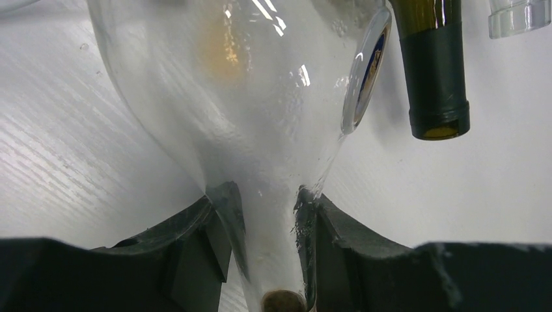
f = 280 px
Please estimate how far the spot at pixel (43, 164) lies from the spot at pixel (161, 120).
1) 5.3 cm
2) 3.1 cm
1) 5.3 cm
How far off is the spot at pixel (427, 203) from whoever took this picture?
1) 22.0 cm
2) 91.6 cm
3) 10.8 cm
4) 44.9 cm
1) 22.0 cm
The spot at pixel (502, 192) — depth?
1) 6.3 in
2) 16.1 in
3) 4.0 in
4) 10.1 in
4) 10.1 in
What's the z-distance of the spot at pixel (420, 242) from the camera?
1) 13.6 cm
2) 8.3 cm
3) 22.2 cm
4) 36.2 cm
3) 22.2 cm
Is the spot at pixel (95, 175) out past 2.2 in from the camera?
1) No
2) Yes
2) Yes
